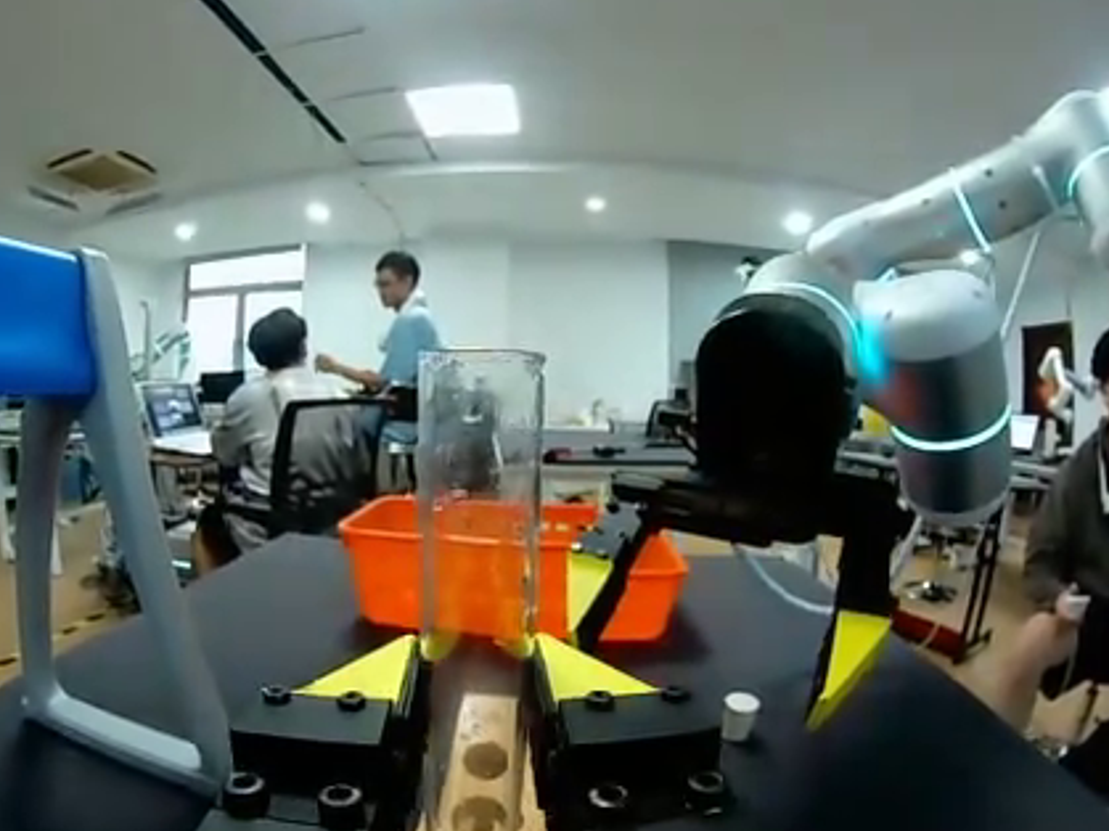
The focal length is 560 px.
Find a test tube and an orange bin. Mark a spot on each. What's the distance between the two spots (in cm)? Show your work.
Test tube: pixel (483, 398), depth ≈ 9.1 cm
Orange bin: pixel (382, 538), depth ≈ 44.5 cm
Offset across the image ≈ 11.8 cm
Depth offset = 44.5 − 9.1 = 35.4 cm
Distance = √(offset across the image² + depth offset²) = √(11.8² + 35.4²) = 37.3 cm
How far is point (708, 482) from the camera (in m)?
0.240
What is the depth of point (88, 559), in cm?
258.0
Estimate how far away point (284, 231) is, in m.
4.971
